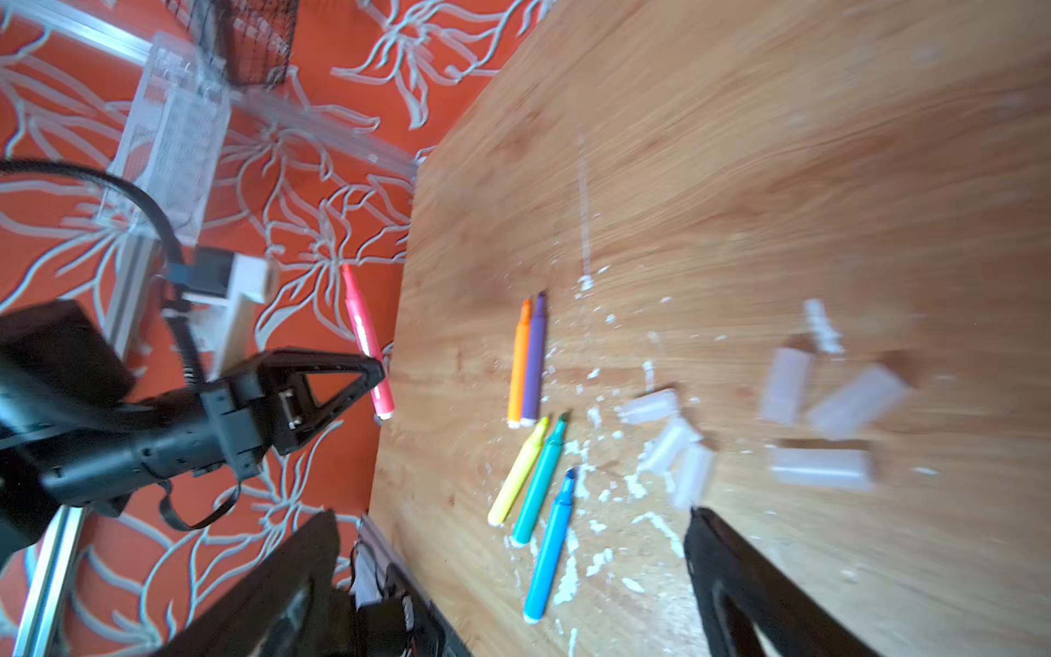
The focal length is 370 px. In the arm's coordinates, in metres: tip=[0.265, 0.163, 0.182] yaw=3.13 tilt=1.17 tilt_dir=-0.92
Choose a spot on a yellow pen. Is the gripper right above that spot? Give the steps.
Yellow pen: pixel (531, 450)
Spot straight below the gripper: (795, 501)
Offset right in the picture ≈ -0.201 m
Offset up in the picture ≈ 0.029 m
Picture right, in the arm's axes = (cos(yaw), sin(yaw)) = (cos(3.13), sin(3.13)) = (-1.000, 0.012)
Picture up, in the arm's axes = (-sin(yaw), cos(yaw)) = (-0.012, -1.000)
Move = offset right × picture right + offset up × picture up = -0.201 × (-1.000, 0.012) + 0.029 × (-0.012, -1.000) = (0.201, -0.031) m
Target = tip + move = (0.265, 0.163) + (0.201, -0.031) = (0.466, 0.132) m
Distance to move = √(0.201² + (-0.031)²) = 0.203 m
Lined up (within 0.02 m)? 0.203 ≥ 0.02, so no
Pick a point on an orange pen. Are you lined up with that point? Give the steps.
Orange pen: pixel (527, 304)
Spot straight below the gripper: (795, 501)
Offset right in the picture ≈ -0.204 m
Offset up in the picture ≈ 0.166 m
Picture right, in the arm's axes = (cos(yaw), sin(yaw)) = (cos(3.13), sin(3.13)) = (-1.000, 0.012)
Picture up, in the arm's axes = (-sin(yaw), cos(yaw)) = (-0.012, -1.000)
Move = offset right × picture right + offset up × picture up = -0.204 × (-1.000, 0.012) + 0.166 × (-0.012, -1.000) = (0.202, -0.168) m
Target = tip + move = (0.265, 0.163) + (0.202, -0.168) = (0.467, -0.005) m
Distance to move = √(0.202² + (-0.168)²) = 0.263 m
Lined up (within 0.02 m)? 0.263 ≥ 0.02, so no
